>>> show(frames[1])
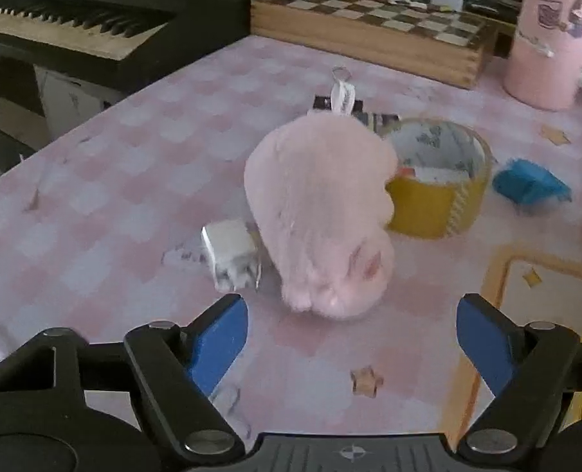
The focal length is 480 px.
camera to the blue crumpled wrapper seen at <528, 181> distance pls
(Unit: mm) 315 millimetres
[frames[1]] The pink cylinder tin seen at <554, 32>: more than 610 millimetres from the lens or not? nope
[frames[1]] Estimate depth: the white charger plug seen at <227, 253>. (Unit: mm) 261 millimetres
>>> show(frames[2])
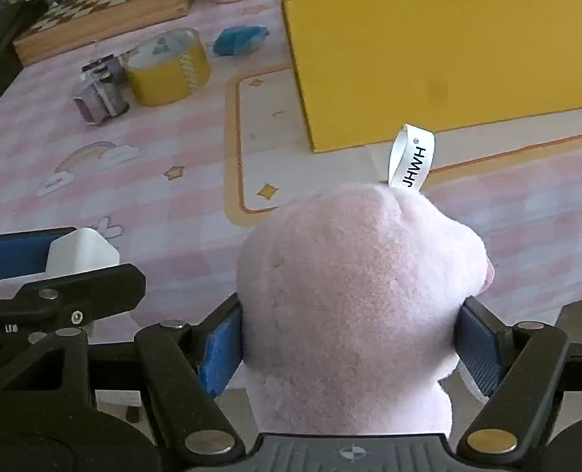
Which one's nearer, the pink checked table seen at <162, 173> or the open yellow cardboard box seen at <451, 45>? the open yellow cardboard box
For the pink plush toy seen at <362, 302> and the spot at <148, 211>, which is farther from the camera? the spot at <148, 211>
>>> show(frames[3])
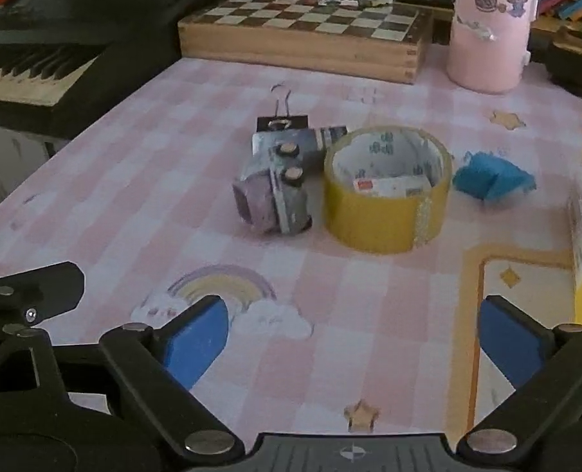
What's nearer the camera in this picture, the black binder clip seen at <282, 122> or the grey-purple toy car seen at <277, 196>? the grey-purple toy car
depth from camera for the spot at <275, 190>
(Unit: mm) 292 millimetres
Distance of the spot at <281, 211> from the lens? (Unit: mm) 294 millimetres
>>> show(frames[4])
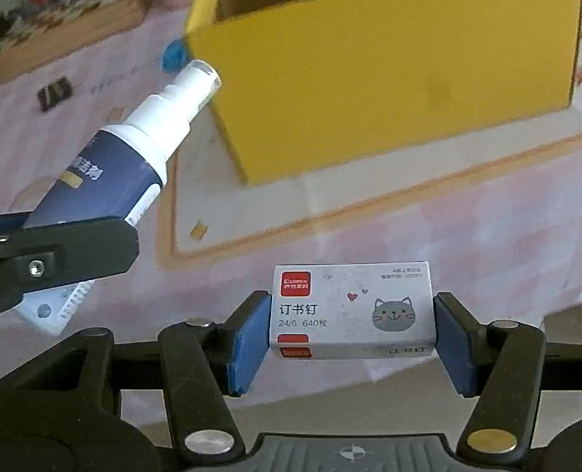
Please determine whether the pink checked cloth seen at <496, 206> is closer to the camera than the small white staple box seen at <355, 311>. nope
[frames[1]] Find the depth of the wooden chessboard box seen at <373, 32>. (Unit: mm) 490 millimetres
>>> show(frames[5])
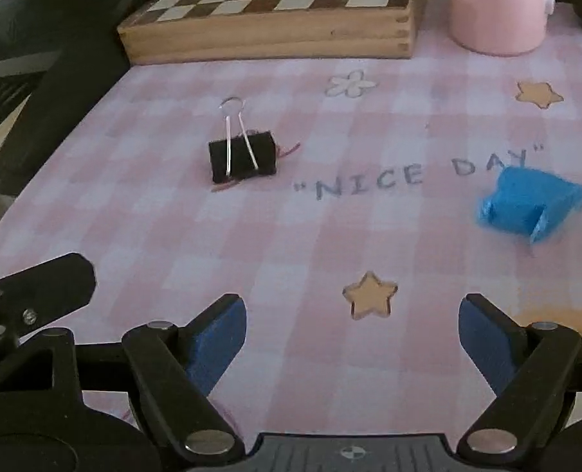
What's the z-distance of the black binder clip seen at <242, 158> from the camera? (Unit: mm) 300 millimetres
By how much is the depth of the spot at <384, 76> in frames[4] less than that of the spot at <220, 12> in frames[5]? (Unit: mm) 121 millimetres
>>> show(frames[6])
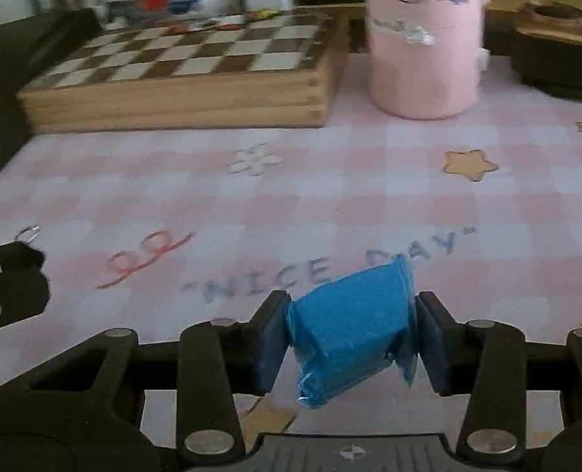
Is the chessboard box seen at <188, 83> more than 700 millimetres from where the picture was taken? nope
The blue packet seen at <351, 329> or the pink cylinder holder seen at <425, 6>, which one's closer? the blue packet
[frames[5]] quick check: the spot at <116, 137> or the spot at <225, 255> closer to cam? the spot at <225, 255>
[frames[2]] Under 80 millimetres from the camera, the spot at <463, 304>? nope
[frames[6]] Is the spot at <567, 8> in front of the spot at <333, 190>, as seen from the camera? nope
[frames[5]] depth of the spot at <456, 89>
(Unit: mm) 321 millimetres
